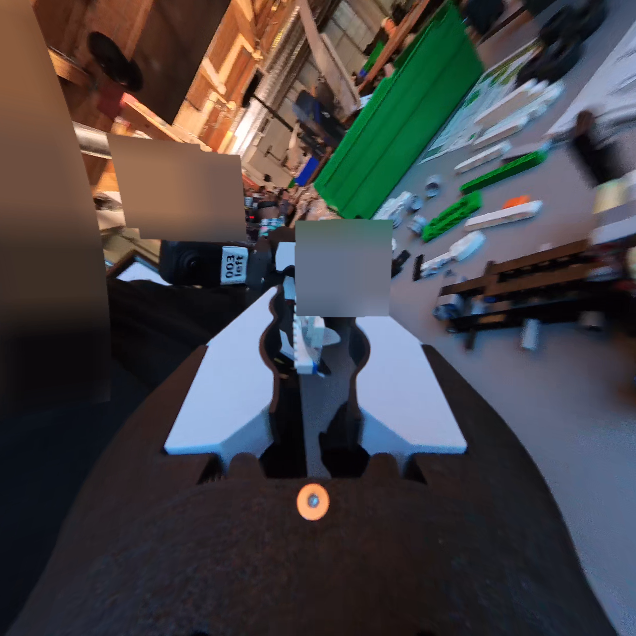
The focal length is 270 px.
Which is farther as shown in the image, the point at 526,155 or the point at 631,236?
the point at 526,155

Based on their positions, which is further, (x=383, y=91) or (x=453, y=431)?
(x=383, y=91)

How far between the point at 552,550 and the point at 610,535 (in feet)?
0.264

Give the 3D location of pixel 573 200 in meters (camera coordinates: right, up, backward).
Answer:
(0.159, 0.073, -0.166)

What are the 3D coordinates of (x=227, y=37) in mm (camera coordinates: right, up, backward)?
(-1637, 5042, -4804)

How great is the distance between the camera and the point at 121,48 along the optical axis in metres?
2.883

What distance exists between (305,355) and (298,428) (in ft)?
0.586

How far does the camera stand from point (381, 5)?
14.841 ft

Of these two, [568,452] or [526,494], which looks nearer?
[526,494]

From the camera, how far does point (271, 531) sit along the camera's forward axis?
1.80 inches

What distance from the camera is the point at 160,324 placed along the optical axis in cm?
36.2

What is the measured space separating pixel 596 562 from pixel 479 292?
12.5 cm

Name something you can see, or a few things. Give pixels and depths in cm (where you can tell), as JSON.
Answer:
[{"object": "green bin", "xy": [396, 137], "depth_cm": 41.5}, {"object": "assembly", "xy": [308, 347]}]

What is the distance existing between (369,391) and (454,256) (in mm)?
188

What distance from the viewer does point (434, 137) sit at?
421mm

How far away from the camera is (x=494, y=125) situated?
10.91 inches

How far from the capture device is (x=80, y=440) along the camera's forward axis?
0.227 metres

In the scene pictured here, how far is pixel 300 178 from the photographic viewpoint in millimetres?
2691
